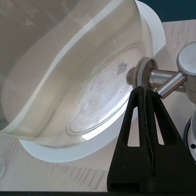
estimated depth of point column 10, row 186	57 cm
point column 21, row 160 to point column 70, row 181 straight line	22 cm
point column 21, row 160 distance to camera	59 cm
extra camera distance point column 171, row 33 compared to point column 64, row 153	30 cm
